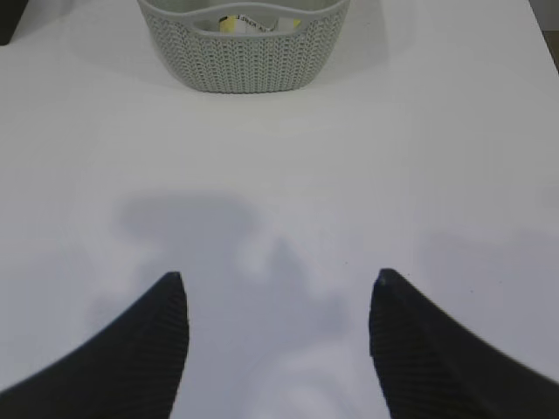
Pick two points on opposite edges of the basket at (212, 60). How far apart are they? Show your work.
Real size ≈ 12.9 cm
Opposite edges: (157, 46), (333, 46)
Size in pixels = 333 - 157 = 176 px
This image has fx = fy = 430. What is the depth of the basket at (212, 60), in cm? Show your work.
Distance = focal length × real size / size in pixels = 430 × 12.9 / 176 = 31.5 cm
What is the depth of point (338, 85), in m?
0.367
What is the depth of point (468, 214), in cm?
31.7
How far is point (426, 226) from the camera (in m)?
0.311
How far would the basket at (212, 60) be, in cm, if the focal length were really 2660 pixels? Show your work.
Distance = focal length × real size / size in pixels = 2660 × 12.9 / 176 = 195.0 cm
